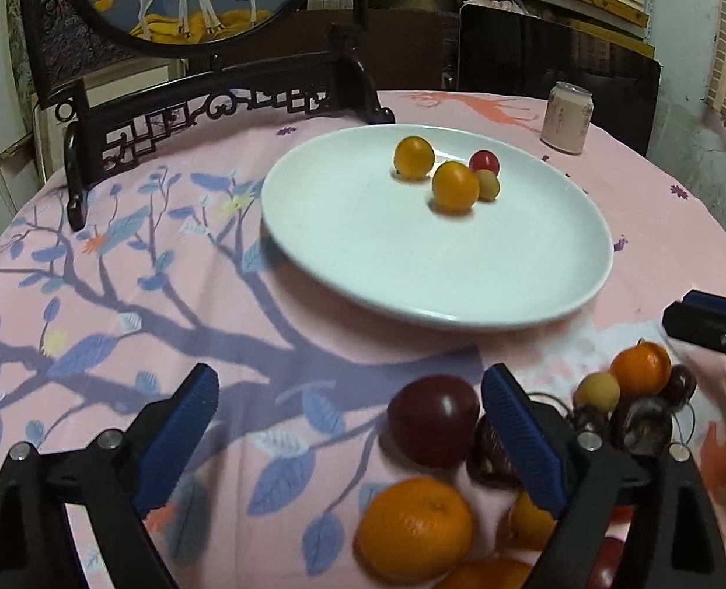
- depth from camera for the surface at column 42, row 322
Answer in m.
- The camera's distance to the surface at column 42, row 322 comes out to 0.182 m.
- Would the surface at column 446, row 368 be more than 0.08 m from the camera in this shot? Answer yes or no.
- Yes
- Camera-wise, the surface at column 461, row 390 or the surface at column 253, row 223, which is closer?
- Of the two, the surface at column 461, row 390 and the surface at column 253, row 223, the one nearest the camera is the surface at column 461, row 390.
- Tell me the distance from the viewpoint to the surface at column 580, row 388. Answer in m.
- The camera's distance to the surface at column 580, row 388 comes out to 0.155 m.
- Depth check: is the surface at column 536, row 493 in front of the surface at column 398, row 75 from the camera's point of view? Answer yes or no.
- Yes
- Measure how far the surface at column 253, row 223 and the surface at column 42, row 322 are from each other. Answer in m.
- Straight-line distance, the surface at column 253, row 223 to the surface at column 42, row 322: 0.184 m.
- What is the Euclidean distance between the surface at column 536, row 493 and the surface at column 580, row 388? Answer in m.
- A straight line from the surface at column 536, row 493 to the surface at column 580, row 388 would be 0.107 m long.
